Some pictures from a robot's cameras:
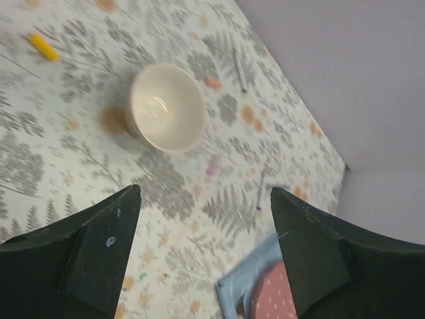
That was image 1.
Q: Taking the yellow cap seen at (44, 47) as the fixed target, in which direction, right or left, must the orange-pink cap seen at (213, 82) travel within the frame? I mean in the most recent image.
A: left
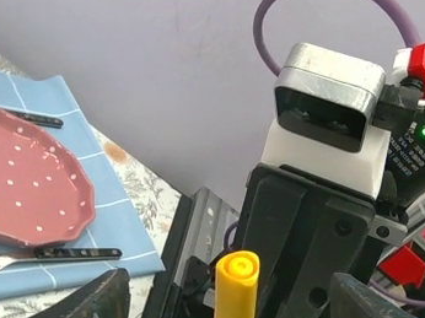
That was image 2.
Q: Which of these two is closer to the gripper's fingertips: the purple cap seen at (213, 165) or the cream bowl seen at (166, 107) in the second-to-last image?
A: the cream bowl
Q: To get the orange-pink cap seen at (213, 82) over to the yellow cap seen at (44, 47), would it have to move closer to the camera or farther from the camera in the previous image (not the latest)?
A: closer
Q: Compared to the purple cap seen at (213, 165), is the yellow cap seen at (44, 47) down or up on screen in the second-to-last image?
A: up
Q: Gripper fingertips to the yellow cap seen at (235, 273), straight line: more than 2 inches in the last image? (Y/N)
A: N
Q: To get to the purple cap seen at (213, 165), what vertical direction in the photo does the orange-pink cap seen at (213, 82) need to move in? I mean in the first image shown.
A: down
